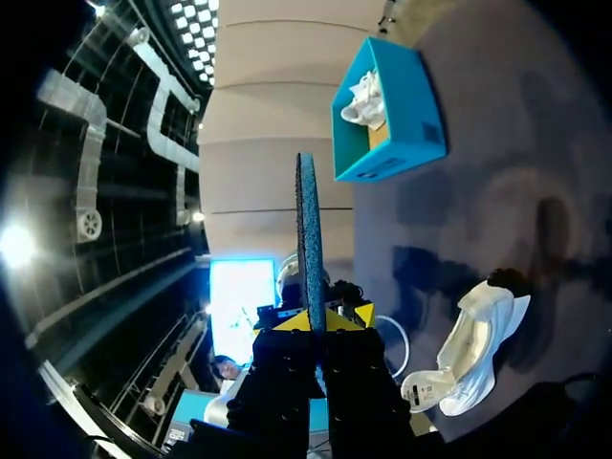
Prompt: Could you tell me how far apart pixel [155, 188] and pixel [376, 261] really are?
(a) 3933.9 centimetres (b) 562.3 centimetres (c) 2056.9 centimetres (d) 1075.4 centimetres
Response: b

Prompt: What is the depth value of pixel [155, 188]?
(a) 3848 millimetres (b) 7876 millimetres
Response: a

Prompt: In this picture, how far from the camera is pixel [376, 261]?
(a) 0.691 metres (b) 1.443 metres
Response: a

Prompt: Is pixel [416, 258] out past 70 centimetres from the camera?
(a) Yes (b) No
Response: b

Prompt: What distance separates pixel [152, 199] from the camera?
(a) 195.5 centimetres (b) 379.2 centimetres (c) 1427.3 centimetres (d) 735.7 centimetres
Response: b

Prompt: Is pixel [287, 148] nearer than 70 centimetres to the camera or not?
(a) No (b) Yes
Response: a

